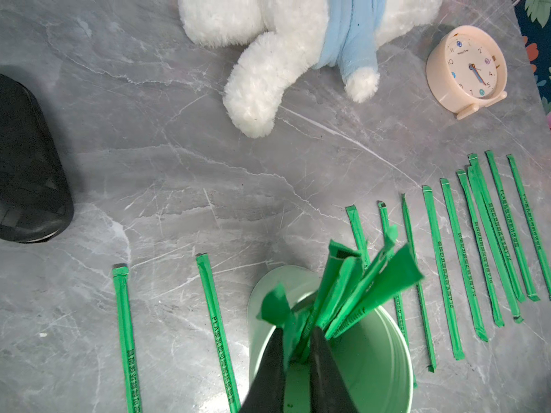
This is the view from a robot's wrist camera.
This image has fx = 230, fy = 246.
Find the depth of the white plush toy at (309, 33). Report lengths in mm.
Roughly 250 mm.
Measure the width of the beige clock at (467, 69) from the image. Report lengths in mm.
Roughly 135 mm.
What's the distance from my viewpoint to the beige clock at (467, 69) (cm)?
Roughly 37.2 cm.
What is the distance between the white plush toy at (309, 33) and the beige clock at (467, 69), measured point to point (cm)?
Roughly 28.9 cm.
